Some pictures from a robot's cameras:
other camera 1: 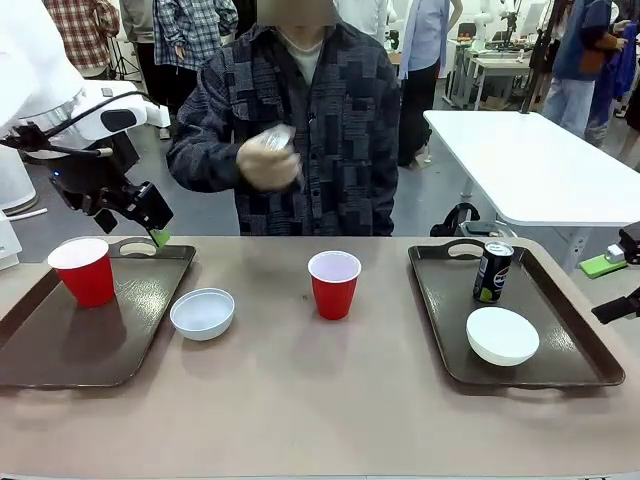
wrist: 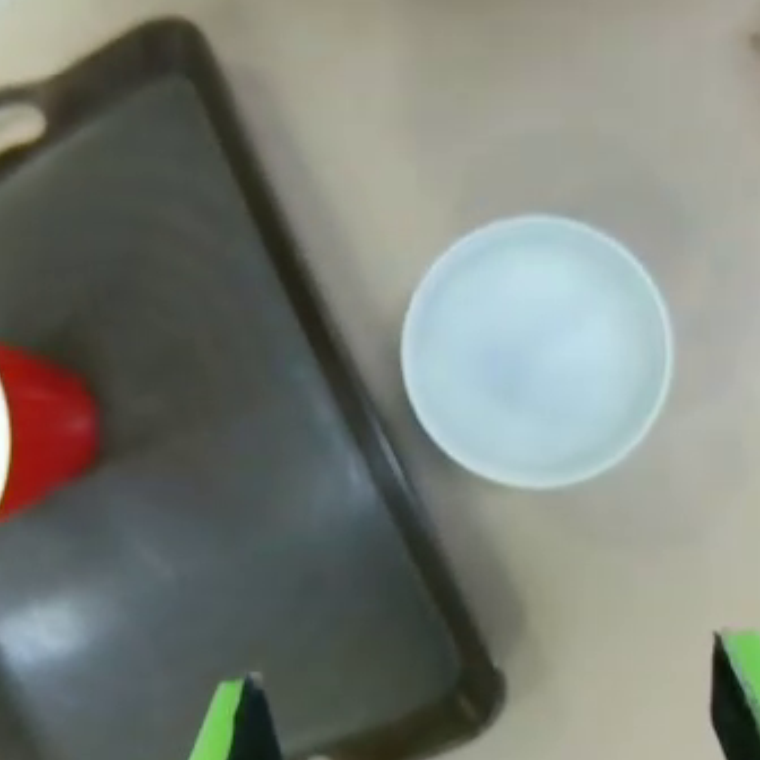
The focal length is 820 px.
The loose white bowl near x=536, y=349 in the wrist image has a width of 4 inches.
